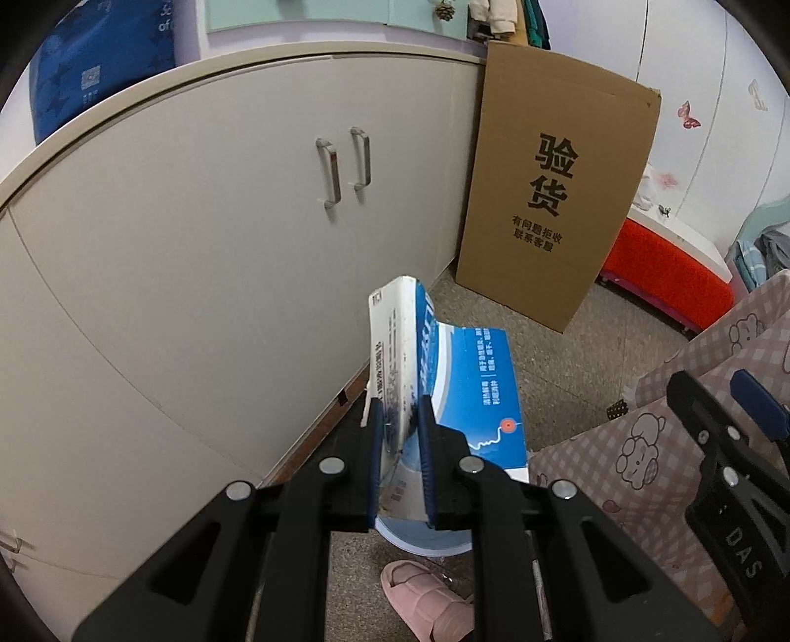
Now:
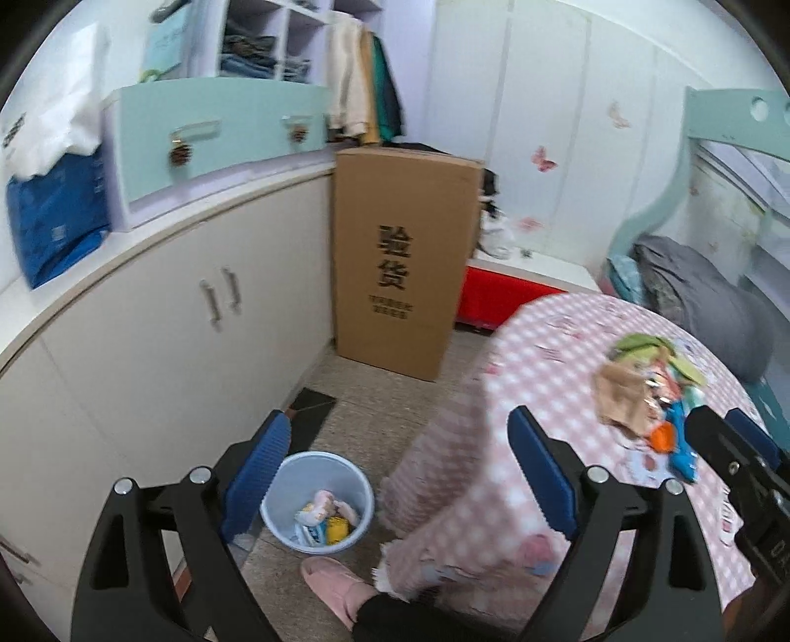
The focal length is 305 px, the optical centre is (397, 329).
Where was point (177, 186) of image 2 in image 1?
[287, 24]
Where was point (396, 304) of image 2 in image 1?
[543, 232]
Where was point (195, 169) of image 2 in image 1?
[314, 10]
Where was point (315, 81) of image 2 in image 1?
out of view
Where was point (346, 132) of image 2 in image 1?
[492, 28]
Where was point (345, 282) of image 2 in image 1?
[485, 195]
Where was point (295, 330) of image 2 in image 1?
[421, 242]
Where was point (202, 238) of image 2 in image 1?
[327, 78]
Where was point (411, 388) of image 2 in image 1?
[537, 336]
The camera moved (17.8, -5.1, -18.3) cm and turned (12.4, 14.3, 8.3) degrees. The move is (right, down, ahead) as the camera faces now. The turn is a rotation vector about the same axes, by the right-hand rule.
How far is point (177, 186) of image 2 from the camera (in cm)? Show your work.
Same point in image 1: (287, 24)
Lens distortion: too large to triangulate
Depth by eye ≈ 46.0 cm
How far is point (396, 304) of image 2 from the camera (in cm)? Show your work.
Same point in image 1: (543, 232)
Lens distortion: too large to triangulate
Depth by eye ≈ 105.6 cm
